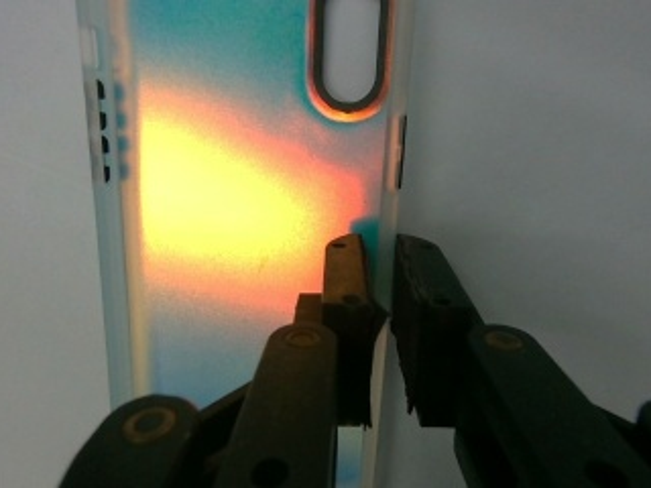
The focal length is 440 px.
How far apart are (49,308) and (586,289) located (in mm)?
144

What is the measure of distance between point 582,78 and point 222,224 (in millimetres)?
88

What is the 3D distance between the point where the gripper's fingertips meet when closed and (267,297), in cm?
2.9

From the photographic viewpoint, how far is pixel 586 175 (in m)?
0.094

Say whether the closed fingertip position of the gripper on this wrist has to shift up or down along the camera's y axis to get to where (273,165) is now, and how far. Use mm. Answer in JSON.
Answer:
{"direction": "up", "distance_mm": 25}

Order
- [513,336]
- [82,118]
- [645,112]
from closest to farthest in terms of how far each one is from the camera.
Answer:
[513,336] < [645,112] < [82,118]

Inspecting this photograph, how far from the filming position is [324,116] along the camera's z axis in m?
0.101

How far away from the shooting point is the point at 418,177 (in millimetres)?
101

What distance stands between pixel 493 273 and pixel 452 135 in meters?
0.034

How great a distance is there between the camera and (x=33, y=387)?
14.0cm

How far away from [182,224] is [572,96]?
9.6 cm

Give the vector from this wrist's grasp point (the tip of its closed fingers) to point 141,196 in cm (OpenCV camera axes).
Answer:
(-6.0, -1.9, 0.4)

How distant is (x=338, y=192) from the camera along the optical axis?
0.103m

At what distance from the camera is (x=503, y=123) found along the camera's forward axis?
94mm

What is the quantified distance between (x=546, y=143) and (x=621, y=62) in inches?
0.82

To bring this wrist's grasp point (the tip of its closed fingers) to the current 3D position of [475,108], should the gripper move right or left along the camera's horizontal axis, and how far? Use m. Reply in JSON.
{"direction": "right", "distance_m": 0.020}

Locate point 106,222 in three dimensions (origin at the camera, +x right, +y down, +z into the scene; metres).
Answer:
(-0.058, -0.006, 0.120)

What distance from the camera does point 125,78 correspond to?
0.109 metres

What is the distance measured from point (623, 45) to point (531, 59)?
18mm

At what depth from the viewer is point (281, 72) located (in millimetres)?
101

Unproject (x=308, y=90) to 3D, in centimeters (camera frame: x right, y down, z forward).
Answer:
(-0.4, -3.5, 10.0)

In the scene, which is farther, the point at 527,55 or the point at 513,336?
the point at 527,55

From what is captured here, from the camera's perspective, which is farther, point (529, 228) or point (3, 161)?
point (3, 161)

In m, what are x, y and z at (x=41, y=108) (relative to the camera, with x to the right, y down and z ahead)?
(-0.073, -0.035, 0.116)

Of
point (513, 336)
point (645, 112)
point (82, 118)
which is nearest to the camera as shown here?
point (513, 336)

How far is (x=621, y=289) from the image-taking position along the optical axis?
9.8cm
